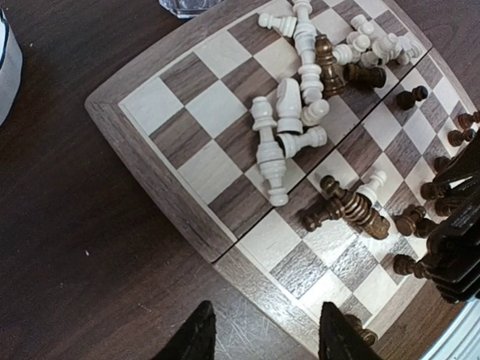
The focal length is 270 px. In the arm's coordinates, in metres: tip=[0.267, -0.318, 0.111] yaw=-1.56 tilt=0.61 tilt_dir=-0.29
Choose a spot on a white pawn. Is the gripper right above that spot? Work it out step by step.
White pawn: pixel (315, 138)
Going straight down, the gripper lands at: (244, 273)
Gap right in the picture ≈ 0.042 m
Gap up in the picture ≈ 0.088 m
Picture right, in the arm's axes = (cos(yaw), sin(yaw)) = (cos(-1.56), sin(-1.56)) = (0.011, -1.000)
Picture up, in the arm's axes = (-sin(yaw), cos(yaw)) = (1.000, 0.011)
Move = gap right × picture right + gap up × picture up = 0.042 × (0.011, -1.000) + 0.088 × (1.000, 0.011) = (0.088, -0.041) m
Goal = tip + move = (0.267, -0.318) + (0.088, -0.041) = (0.355, -0.359) m
Length of the move = √(0.088² + (-0.041)²) = 0.097 m
Lined up (within 0.02 m)? 0.097 ≥ 0.02, so no
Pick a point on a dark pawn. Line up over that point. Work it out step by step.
Dark pawn: pixel (373, 77)
Going straight down, the gripper lands at: (244, 273)
Gap right in the picture ≈ 0.092 m
Gap up in the picture ≈ 0.139 m
Picture right, in the arm's axes = (cos(yaw), sin(yaw)) = (cos(-1.56), sin(-1.56)) = (0.011, -1.000)
Picture up, in the arm's axes = (-sin(yaw), cos(yaw)) = (1.000, 0.011)
Move = gap right × picture right + gap up × picture up = 0.092 × (0.011, -1.000) + 0.139 × (1.000, 0.011) = (0.140, -0.090) m
Goal = tip + move = (0.267, -0.318) + (0.140, -0.090) = (0.407, -0.408) m
Length of the move = √(0.140² + (-0.090)²) = 0.166 m
Lined up before the move (within 0.02 m)? 0.166 ≥ 0.02, so no
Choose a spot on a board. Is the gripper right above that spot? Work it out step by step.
Board: pixel (173, 114)
Going straight down, the gripper lands at: (244, 273)
Gap right in the picture ≈ -0.050 m
Gap up in the picture ≈ 0.103 m
Picture right, in the arm's axes = (cos(yaw), sin(yaw)) = (cos(-1.56), sin(-1.56)) = (0.011, -1.000)
Picture up, in the arm's axes = (-sin(yaw), cos(yaw)) = (1.000, 0.011)
Move = gap right × picture right + gap up × picture up = -0.050 × (0.011, -1.000) + 0.103 × (1.000, 0.011) = (0.102, 0.051) m
Goal = tip + move = (0.267, -0.318) + (0.102, 0.051) = (0.369, -0.267) m
Length of the move = √(0.102² + 0.051²) = 0.114 m
Lined up (within 0.02 m)? 0.114 ≥ 0.02, so no
